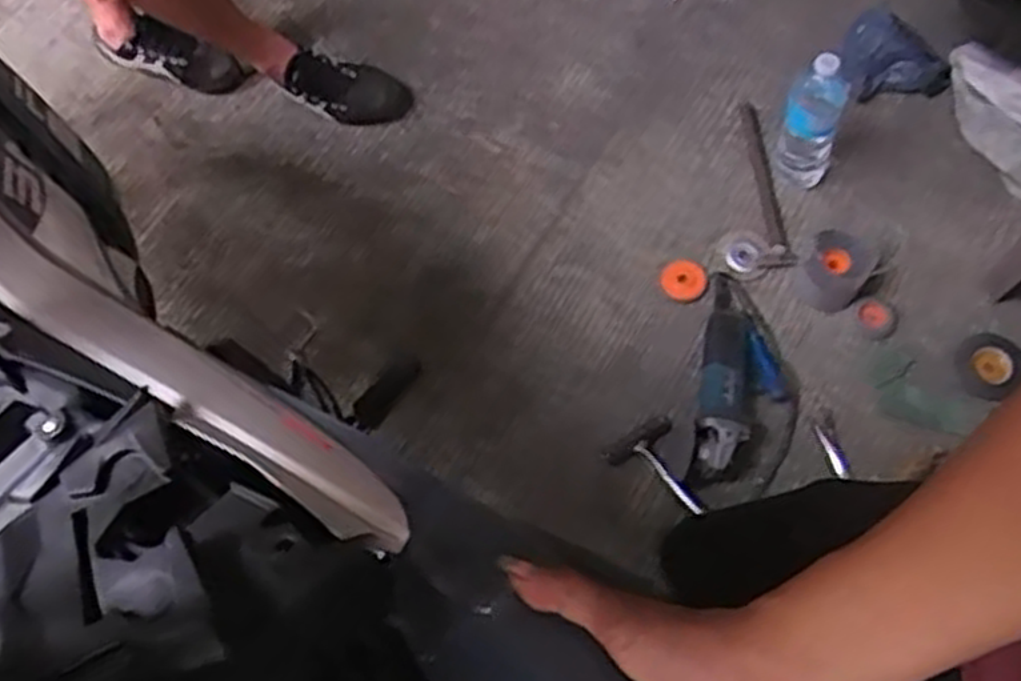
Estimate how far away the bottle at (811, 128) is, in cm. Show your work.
Opposite edges: (830, 51), (793, 184)
True size ≈ 20.4 cm
Apparent size = √((830 − 793)² + (184 − 51)²) = 138 px
Focal length ≈ 970 px
Depth = focal length × true size ÷ apparent size = 970 × 20.4 ÷ 138 = 143.4 cm
